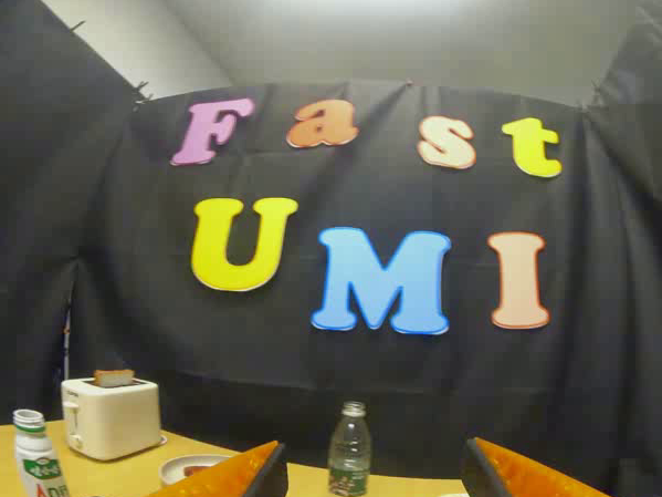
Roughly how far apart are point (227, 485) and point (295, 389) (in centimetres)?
83.9

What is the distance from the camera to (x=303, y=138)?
3.855 feet

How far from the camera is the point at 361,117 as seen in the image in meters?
1.186

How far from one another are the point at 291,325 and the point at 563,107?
1383 mm

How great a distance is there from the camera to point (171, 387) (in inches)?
35.02

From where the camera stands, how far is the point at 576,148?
1.050 m

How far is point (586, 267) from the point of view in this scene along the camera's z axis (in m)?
0.877

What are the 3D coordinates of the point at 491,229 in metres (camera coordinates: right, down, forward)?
(0.465, -0.075, 0.992)

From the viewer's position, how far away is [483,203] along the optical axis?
3.369 ft

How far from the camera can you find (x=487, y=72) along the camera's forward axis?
1632 mm

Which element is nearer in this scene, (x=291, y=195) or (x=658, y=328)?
(x=658, y=328)

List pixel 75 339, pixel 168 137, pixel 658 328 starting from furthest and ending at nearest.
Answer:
pixel 168 137 → pixel 75 339 → pixel 658 328

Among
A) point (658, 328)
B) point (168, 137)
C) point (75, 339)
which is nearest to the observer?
point (658, 328)

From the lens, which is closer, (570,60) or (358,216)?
(358,216)

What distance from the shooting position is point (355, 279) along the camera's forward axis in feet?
3.185

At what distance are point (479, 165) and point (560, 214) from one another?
31.9 centimetres

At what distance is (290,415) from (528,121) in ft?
4.546

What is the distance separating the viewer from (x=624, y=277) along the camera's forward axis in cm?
79.6

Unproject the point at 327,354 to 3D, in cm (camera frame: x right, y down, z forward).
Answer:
(-1.3, 31.2, 89.9)

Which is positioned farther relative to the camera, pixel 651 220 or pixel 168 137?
pixel 168 137

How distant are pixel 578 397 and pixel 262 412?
0.879 meters

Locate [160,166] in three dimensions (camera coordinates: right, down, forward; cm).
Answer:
(-61.4, -35.5, 117.8)

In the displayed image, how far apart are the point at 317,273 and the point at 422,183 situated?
0.447 m
